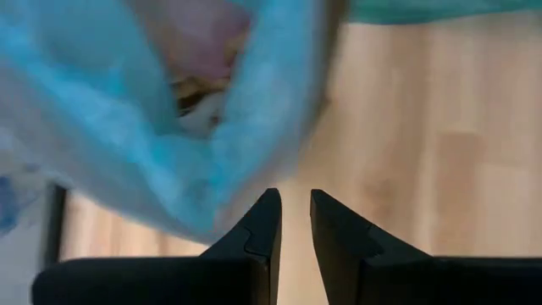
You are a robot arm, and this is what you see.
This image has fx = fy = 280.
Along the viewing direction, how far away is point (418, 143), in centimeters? From the lens, point (418, 143) is about 33.0 centimeters away.
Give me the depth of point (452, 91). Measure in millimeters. Point (452, 91) sits 325 millimeters from the camera.
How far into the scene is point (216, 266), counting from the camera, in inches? Seen from the camera, point (216, 266) lies at a depth of 1.4 inches.
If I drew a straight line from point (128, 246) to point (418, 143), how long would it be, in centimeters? Point (128, 246) and point (418, 143) sit about 43.1 centimeters from each other.
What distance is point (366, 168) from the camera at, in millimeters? The estimated depth of point (366, 168) from the camera is 342 millimeters.
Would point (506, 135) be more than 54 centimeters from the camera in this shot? nope
